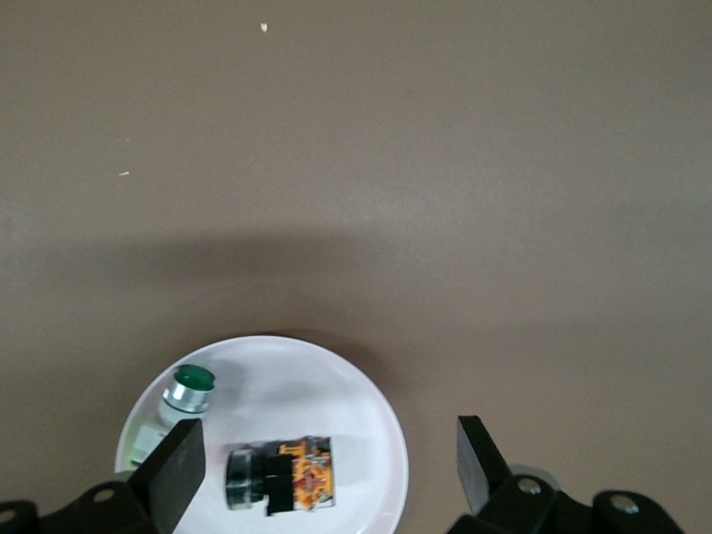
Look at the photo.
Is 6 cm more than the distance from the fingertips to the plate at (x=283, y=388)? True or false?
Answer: false
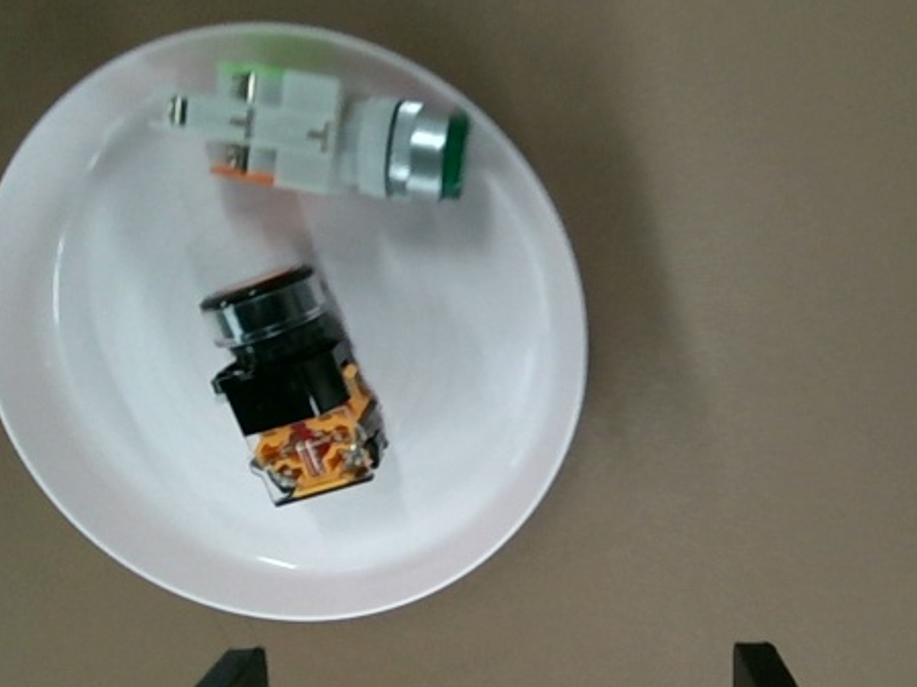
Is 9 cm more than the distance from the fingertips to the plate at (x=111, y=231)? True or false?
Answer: false
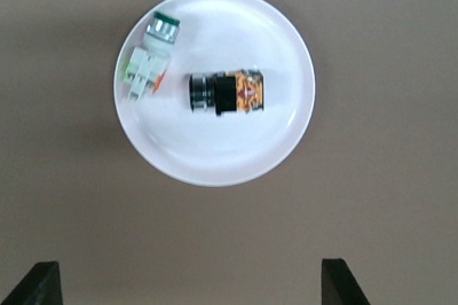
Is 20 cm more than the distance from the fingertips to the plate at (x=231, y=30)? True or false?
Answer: false
